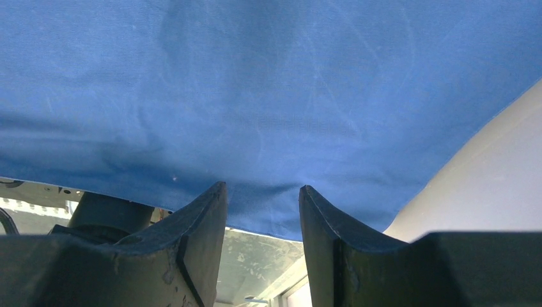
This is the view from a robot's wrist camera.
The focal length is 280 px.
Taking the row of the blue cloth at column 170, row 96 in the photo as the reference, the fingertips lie below it.
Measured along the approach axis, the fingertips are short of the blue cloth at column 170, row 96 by 9 cm.
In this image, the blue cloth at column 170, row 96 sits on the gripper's left.
